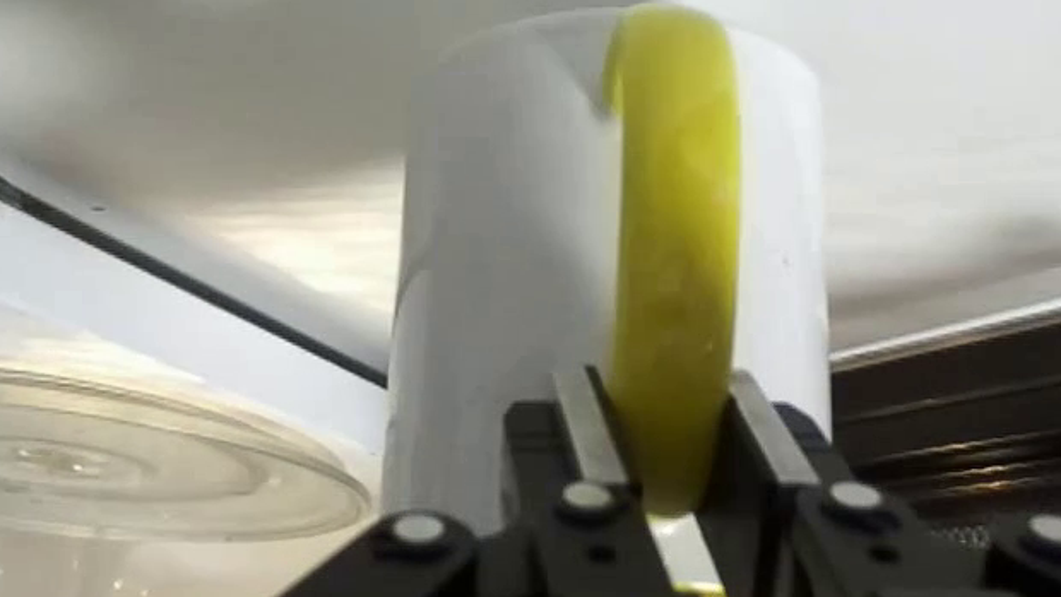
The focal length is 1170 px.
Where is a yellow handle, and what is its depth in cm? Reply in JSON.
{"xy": [669, 53], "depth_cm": 16.2}
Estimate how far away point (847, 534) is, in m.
0.12
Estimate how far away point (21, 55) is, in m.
0.28
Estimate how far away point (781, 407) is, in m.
0.16
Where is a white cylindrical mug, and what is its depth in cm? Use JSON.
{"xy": [510, 224], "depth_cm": 17.9}
